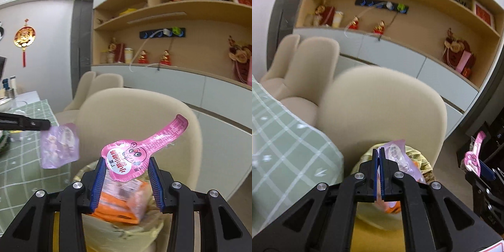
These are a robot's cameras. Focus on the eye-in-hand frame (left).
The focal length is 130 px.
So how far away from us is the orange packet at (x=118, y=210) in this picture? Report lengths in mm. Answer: 220 mm.
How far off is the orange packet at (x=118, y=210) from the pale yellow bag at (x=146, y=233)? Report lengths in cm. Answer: 7.9 cm.
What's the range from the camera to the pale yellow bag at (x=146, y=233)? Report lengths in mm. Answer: 188 mm.
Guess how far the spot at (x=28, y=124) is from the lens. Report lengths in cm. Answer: 14.3 cm.
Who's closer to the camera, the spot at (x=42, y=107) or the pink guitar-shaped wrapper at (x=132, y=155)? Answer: The pink guitar-shaped wrapper at (x=132, y=155).
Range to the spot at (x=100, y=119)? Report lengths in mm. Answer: 366 mm.
